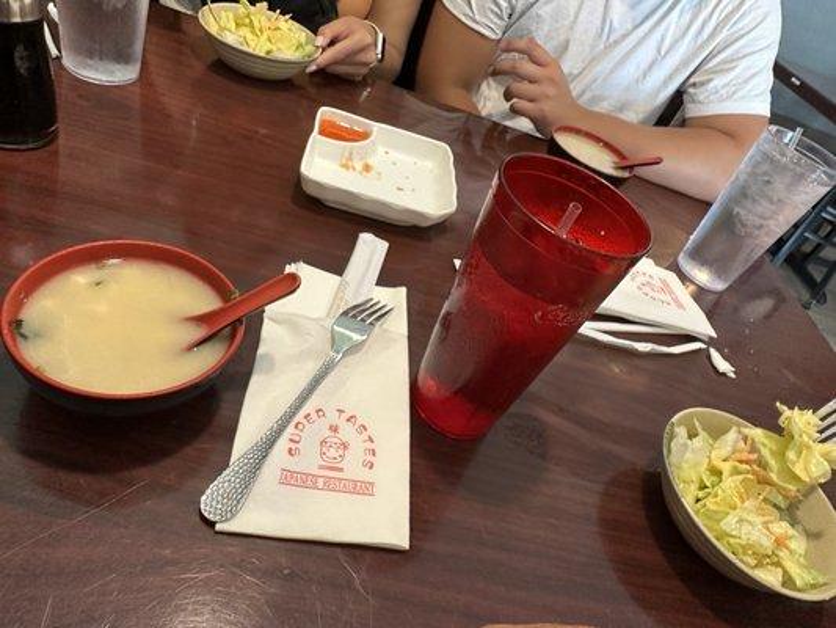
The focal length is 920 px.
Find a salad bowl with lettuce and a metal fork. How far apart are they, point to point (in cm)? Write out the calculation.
Salad bowl with lettuce: at (755, 498), depth ≈ 55.0 cm
Metal fork: at (258, 452), depth ≈ 48.2 cm
Difference across the image ≈ 28.7 cm
Depth difference = 55.0 − 48.2 = 6.8 cm
Total distance = √(difference across the image² + depth difference²) = √(28.7² + 6.8²) = 29.5 cm
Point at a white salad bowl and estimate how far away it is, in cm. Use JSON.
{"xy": [799, 512], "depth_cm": 55.9}
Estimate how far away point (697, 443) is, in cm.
56.3
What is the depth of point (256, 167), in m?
0.723
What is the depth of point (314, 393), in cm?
53.0
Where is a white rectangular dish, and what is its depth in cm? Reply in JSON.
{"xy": [380, 173], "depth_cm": 77.0}
